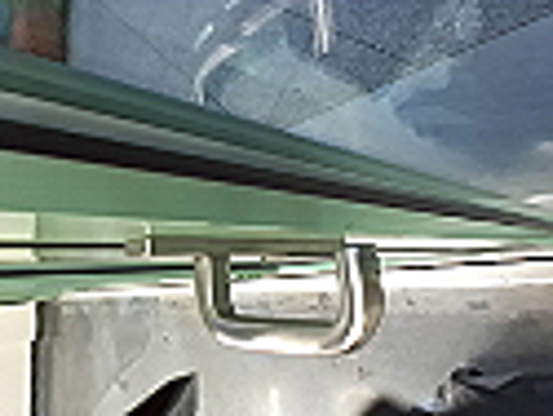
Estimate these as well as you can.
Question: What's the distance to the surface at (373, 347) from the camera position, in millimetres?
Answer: 1341 millimetres or so.

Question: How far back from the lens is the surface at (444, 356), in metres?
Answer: It's roughly 1.174 metres from the lens.

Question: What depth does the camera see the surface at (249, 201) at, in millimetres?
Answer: Maybe 233 millimetres.

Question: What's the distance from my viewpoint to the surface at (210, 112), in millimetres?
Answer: The camera is 220 millimetres from the surface at (210, 112).

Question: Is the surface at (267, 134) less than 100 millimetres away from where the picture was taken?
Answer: No.

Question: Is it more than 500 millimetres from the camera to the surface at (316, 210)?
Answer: No.

